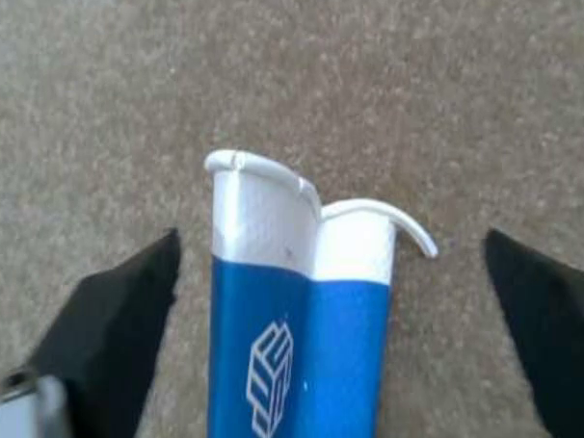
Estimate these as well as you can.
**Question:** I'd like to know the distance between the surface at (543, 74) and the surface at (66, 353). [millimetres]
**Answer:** Straight line: 188 millimetres.

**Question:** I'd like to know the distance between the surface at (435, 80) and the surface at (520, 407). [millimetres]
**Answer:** Straight line: 110 millimetres.

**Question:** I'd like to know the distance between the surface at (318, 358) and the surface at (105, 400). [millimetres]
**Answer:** Straight line: 82 millimetres.

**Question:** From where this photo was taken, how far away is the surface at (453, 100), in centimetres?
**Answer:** Roughly 20.4 centimetres from the viewpoint.

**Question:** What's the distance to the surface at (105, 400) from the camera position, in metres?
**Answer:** About 0.086 metres from the camera.

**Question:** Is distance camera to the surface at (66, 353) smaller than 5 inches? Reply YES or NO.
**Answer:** YES

